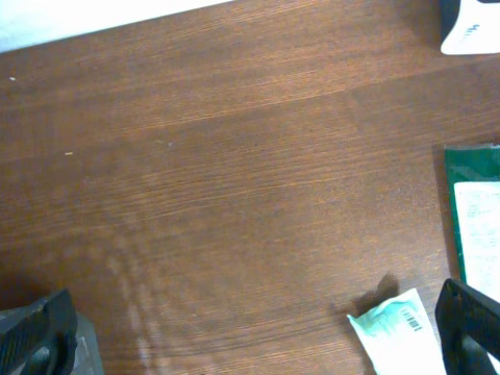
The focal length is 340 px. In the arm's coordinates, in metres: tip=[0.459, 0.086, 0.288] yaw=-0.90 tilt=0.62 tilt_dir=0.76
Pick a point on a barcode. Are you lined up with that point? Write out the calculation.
Barcode: at (407, 316)
Going straight down, the gripper lands at: (262, 258)
Error right in the picture ≈ 0.150 m
Error up in the picture ≈ -0.055 m
Picture right, in the arm's axes = (cos(yaw), sin(yaw)) = (cos(-0.90), sin(-0.90)) = (0.622, -0.783)
Picture up, in the arm's axes = (-sin(yaw), cos(yaw)) = (0.783, 0.622)
Move = error right × picture right + error up × picture up = 0.150 × (0.622, -0.783) + (-0.055) × (0.783, 0.622) = (0.050, -0.152) m
New position = tip + move = (0.459, 0.086) + (0.050, -0.152) = (0.509, -0.066) m
Length of the move = √(0.050² + (-0.152)²) = 0.160 m
Lined up (within 0.02 m)? 0.160 ≥ 0.02, so no
